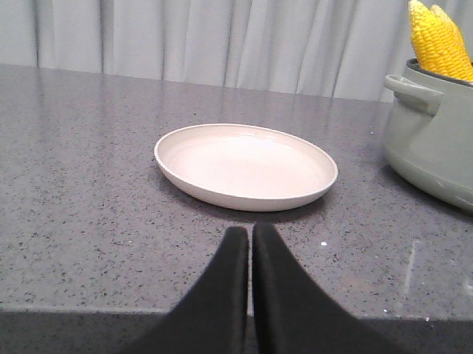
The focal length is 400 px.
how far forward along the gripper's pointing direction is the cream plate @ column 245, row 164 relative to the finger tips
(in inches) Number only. 12.7
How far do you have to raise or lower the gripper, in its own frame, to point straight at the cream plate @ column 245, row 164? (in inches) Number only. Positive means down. 4.4
